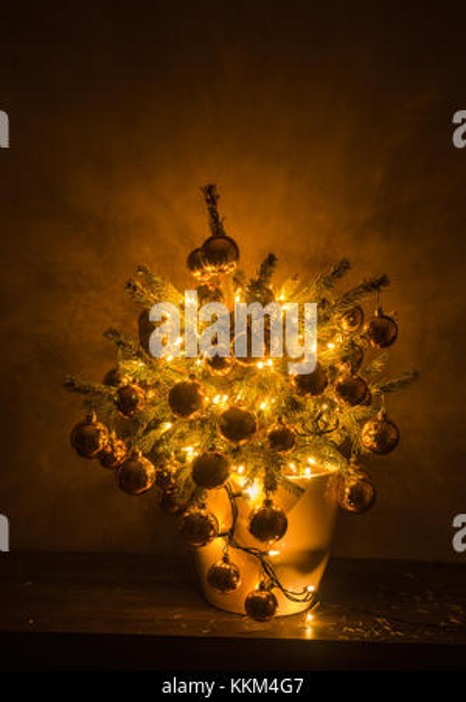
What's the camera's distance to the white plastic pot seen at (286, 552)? 90.3 centimeters
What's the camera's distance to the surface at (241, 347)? 83.4 centimeters
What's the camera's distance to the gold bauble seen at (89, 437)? 89.1 centimeters
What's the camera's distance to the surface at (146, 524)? 115.8 centimeters
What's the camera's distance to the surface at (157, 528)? 115.7 centimeters
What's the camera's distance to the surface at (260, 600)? 86.1 centimeters
